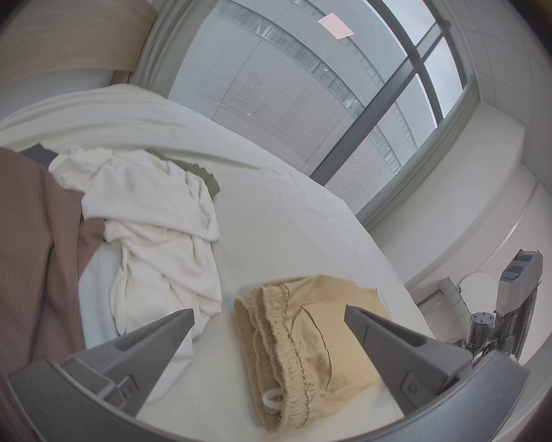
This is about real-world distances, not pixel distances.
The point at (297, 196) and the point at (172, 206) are 21.3 in apart.
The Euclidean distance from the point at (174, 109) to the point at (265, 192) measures 25.7 in.
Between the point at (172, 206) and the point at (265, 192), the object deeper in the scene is the point at (265, 192).
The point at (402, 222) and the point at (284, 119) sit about 67.4 in from each other.
